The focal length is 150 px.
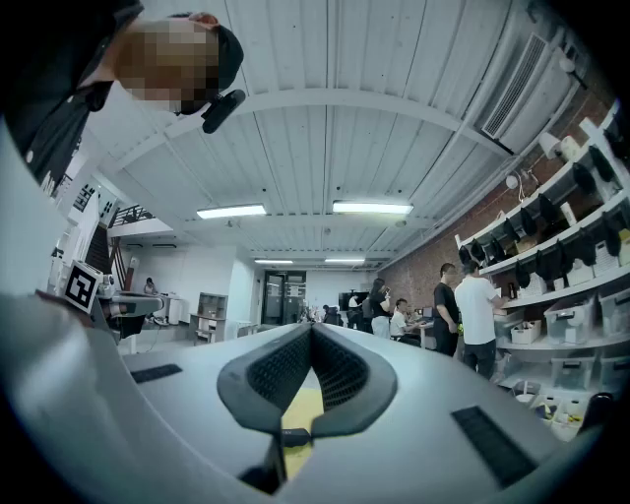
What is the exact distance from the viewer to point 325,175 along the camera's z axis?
1.987 meters

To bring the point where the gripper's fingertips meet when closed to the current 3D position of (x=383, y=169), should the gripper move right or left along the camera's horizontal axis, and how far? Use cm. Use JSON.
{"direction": "right", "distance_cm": 98.3}

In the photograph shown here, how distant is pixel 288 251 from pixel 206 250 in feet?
8.577

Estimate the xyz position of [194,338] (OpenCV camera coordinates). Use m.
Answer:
(-3.109, 2.277, 2.932)

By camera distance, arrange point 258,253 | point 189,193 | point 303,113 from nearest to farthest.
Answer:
point 303,113 → point 189,193 → point 258,253

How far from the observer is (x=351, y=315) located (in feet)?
13.966

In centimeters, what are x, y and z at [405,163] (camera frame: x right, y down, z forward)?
(124.3, -118.5, 165.7)

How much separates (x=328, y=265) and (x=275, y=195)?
339.1 centimetres

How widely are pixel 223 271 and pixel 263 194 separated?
270.7 centimetres

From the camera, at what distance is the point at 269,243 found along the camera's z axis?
13.930ft

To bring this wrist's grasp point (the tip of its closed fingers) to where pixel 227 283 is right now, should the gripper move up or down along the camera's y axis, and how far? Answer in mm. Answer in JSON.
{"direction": "down", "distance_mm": 847}

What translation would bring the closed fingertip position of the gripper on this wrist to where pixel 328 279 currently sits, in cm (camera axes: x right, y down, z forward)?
(54.4, 95.4, 516.6)

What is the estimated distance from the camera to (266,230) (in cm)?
351.9

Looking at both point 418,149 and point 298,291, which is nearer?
point 418,149

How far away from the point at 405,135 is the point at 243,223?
10.197 ft

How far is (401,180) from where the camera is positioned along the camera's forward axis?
6.391ft

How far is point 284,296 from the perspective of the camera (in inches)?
198.33

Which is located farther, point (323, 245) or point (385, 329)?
point (323, 245)

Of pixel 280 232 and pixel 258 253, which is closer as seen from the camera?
pixel 280 232

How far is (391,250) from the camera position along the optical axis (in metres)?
4.593

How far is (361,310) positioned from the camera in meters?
4.474

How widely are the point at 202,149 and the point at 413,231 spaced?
178.03 inches

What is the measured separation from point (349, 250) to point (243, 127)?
13.547ft

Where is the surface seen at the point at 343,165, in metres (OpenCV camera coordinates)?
(0.397, -1.144, 1.810)

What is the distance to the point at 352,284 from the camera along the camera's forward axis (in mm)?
5216

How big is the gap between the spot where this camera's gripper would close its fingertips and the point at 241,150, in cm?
214.8

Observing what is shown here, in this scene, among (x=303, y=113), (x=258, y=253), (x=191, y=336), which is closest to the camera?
(x=303, y=113)
